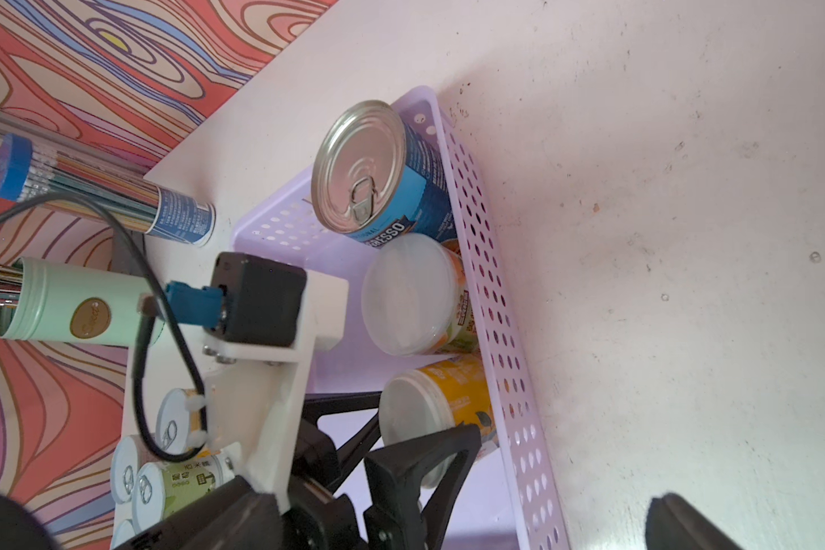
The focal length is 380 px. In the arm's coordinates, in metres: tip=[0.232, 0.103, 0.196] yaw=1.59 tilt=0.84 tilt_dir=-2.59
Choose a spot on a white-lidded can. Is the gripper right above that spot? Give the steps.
White-lidded can: at (415, 296)
Spot straight below the gripper: (610, 442)
Gap right in the image ≈ -0.098 m
Gap up in the image ≈ 0.087 m
Image right, in the arm's axes = (cos(yaw), sin(yaw)) = (cos(1.59), sin(1.59)) = (-0.019, 1.000)
Image up, in the arm's axes = (-sin(yaw), cos(yaw)) = (-1.000, -0.019)
Move = gap right × image right + gap up × image up = -0.098 × (-0.019, 1.000) + 0.087 × (-1.000, -0.019) = (-0.085, -0.100) m
New position = tip + move = (0.232, 0.103) + (-0.085, -0.100) = (0.147, 0.003) m
Length of the move = √((-0.085)² + (-0.100)²) = 0.131 m
Lined up (within 0.02 m)? 0.131 ≥ 0.02, so no
